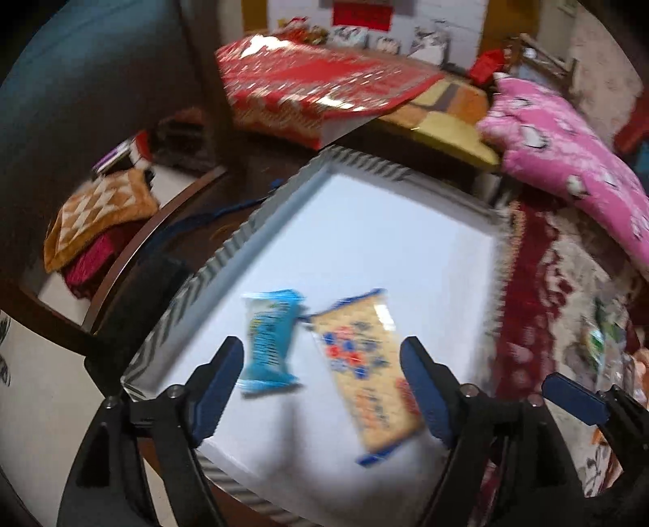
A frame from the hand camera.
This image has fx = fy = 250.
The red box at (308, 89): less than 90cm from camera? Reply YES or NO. YES
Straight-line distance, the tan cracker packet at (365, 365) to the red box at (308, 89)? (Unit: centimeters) 58.2cm
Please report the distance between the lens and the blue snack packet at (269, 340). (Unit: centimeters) 16.1cm
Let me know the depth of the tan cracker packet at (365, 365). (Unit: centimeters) 15.8cm
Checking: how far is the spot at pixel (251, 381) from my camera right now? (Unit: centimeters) 15.4cm
